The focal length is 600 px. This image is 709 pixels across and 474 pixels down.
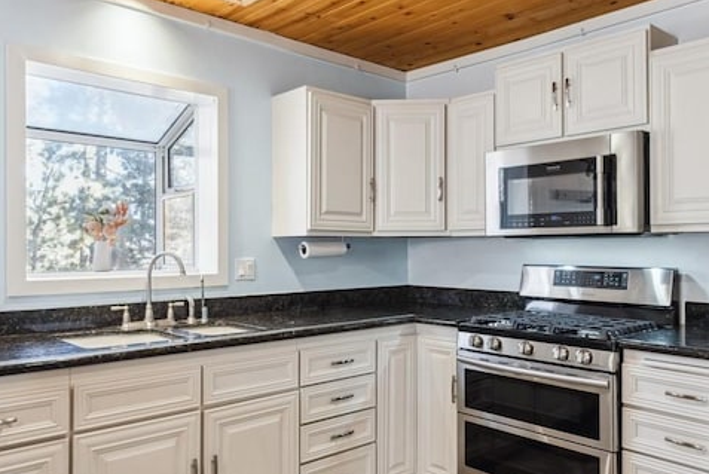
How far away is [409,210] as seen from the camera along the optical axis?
11.0 ft

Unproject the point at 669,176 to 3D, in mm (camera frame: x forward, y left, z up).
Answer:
(2428, -1296, 250)

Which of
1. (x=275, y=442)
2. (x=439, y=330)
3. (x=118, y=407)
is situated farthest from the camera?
(x=439, y=330)

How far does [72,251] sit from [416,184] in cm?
179

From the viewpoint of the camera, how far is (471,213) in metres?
3.24

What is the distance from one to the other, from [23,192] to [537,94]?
2302 millimetres

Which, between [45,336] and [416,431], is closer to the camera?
[45,336]

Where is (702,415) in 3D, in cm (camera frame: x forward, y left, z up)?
(203, -120, -62)

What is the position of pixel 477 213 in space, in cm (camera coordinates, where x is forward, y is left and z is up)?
(321, -67, 13)

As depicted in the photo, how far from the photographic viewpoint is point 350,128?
3236 mm

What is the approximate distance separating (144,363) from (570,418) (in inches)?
64.6

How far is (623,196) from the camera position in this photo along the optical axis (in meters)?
2.50

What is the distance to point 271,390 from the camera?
2.46 m

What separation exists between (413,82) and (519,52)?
805 millimetres

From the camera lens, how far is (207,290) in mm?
2967

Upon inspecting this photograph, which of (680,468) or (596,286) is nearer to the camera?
(680,468)

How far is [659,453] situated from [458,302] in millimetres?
1594

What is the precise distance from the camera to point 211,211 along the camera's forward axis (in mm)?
3012

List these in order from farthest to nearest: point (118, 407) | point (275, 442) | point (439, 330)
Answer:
point (439, 330)
point (275, 442)
point (118, 407)

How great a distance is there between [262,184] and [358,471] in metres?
1.53

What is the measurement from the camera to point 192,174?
3.13 m

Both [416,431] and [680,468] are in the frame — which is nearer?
[680,468]

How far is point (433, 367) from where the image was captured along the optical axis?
2971 mm
